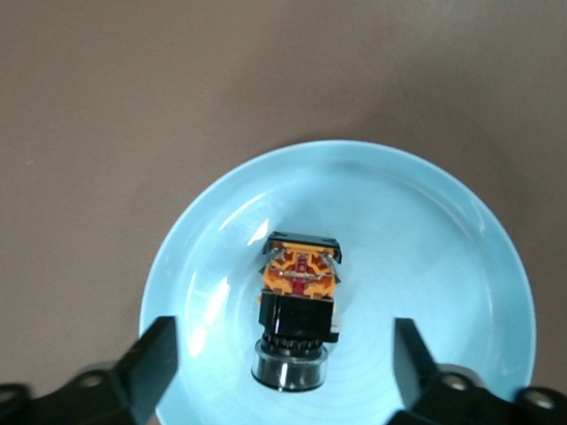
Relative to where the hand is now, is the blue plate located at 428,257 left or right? right
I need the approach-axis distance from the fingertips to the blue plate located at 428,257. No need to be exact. 0.03 m
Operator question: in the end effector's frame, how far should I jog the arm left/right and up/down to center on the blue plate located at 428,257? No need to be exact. right: 0.07 m and up: 0.03 m
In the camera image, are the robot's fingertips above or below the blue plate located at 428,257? below
